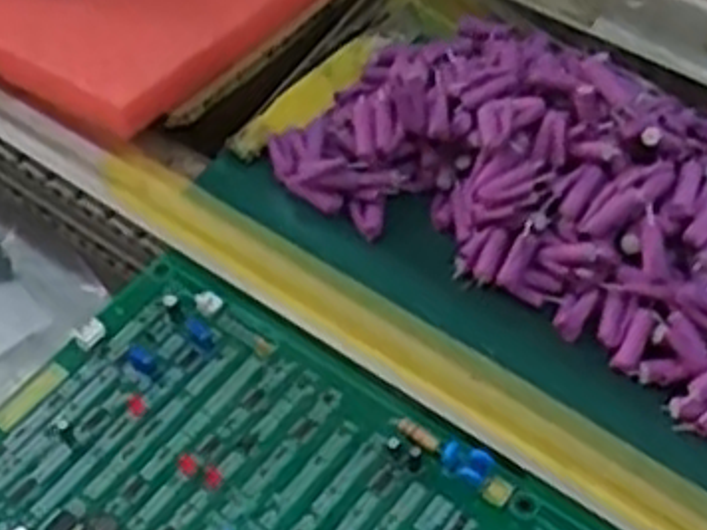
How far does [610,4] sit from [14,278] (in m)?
0.33

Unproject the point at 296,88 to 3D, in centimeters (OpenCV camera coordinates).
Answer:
(-2.6, -8.2, 55.4)

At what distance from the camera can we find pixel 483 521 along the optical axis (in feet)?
1.45

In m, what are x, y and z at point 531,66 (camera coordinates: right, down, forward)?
(0.077, -0.086, 0.514)

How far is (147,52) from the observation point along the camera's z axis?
52.6 cm

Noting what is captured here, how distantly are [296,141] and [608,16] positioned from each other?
18.4 cm

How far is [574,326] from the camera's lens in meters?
0.47

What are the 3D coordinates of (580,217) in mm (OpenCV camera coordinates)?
(91, -19, 481)

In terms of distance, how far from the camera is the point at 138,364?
18.81 inches

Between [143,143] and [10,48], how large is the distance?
0.265ft

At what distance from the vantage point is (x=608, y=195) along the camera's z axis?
1.571 ft

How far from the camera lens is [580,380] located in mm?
465

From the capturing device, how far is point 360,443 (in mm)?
460

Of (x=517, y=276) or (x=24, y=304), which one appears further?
(x=24, y=304)

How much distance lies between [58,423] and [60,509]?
1.36 inches

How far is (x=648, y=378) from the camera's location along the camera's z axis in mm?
463

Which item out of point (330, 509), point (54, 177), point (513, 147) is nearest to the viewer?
point (330, 509)

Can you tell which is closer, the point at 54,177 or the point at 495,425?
the point at 495,425

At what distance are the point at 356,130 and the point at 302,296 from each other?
79 millimetres

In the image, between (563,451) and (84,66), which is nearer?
(563,451)

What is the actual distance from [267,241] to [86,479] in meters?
0.12

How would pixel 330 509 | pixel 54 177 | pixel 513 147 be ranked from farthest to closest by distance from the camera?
pixel 54 177, pixel 513 147, pixel 330 509

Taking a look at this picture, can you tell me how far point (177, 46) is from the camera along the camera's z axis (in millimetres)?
529
